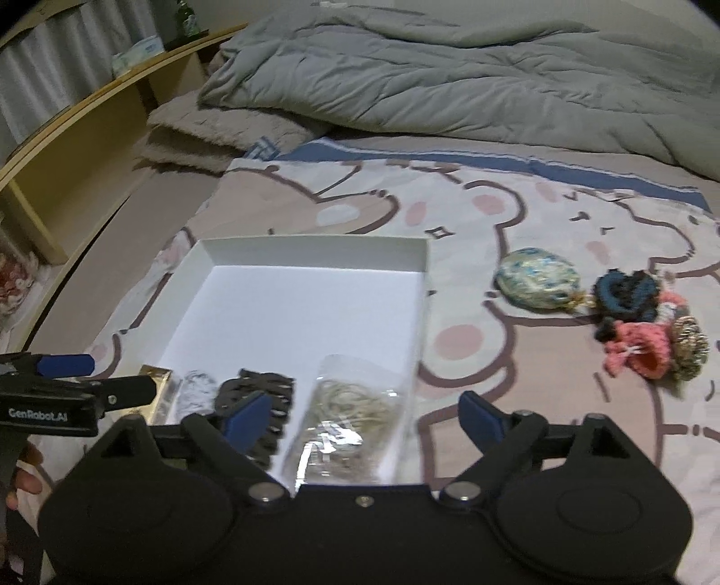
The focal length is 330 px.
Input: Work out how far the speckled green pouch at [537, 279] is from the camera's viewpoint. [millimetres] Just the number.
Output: 315
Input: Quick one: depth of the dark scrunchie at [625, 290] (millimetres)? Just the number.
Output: 269
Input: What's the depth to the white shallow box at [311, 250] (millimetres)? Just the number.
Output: 392
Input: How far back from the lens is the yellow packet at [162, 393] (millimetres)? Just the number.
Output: 300
